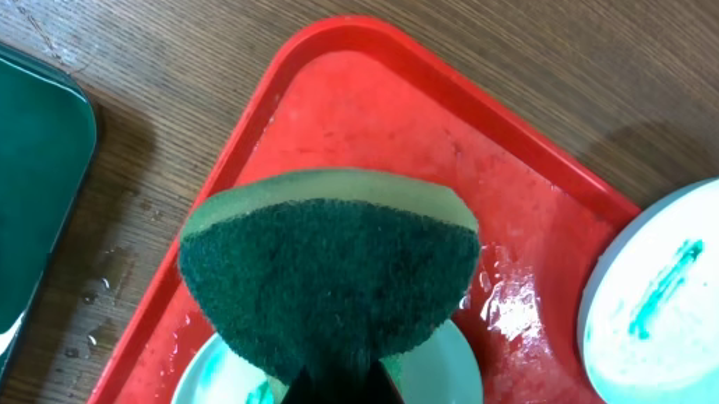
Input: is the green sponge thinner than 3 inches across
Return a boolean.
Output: True
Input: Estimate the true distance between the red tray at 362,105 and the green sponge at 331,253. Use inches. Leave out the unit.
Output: 7.2
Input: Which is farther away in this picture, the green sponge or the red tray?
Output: red tray
